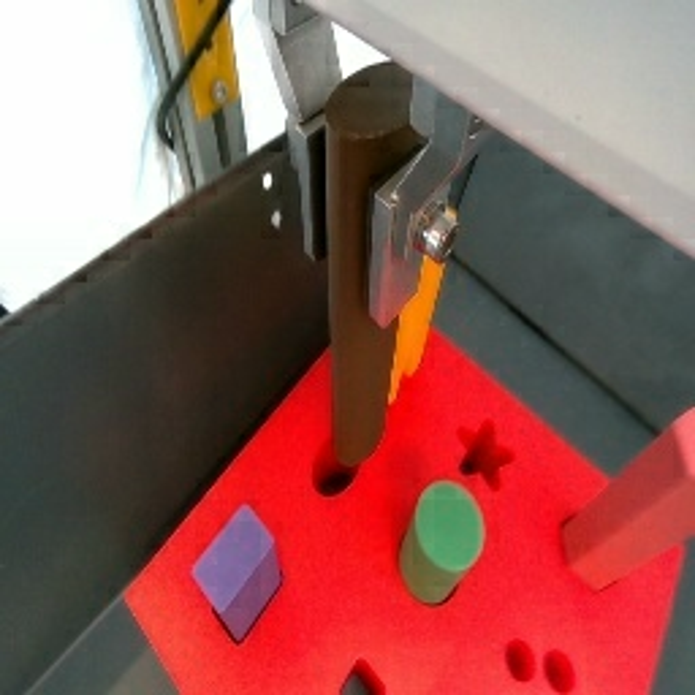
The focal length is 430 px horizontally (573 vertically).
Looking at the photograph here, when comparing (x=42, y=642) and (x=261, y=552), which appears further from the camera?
(x=42, y=642)

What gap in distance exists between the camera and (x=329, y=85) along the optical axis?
139 mm

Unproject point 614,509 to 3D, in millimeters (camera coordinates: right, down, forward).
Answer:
(133, 59, 203)

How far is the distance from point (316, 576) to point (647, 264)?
314 millimetres

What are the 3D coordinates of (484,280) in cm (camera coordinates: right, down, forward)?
(13.8, -4.7, 40.2)

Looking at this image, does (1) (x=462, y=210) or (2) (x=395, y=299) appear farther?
(1) (x=462, y=210)

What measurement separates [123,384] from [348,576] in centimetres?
14.7

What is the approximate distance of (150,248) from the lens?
0.714ft

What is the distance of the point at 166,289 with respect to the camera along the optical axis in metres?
0.230

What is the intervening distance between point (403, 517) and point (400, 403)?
0.059 m

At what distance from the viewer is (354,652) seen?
21.7cm

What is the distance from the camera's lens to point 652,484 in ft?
0.587

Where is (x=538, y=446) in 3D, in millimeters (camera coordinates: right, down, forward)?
(130, 48, 274)

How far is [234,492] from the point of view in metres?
0.252

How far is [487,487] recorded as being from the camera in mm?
260

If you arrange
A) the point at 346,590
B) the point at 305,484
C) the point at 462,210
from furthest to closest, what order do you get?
1. the point at 462,210
2. the point at 305,484
3. the point at 346,590

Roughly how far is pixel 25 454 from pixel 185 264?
0.104 meters

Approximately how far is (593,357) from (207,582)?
13.02 inches

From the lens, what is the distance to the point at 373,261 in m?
0.137

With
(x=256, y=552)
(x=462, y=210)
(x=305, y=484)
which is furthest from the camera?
(x=462, y=210)

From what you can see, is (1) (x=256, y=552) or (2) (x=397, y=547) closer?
(1) (x=256, y=552)

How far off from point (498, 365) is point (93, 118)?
1.066 ft

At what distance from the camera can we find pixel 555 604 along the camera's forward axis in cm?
23.1
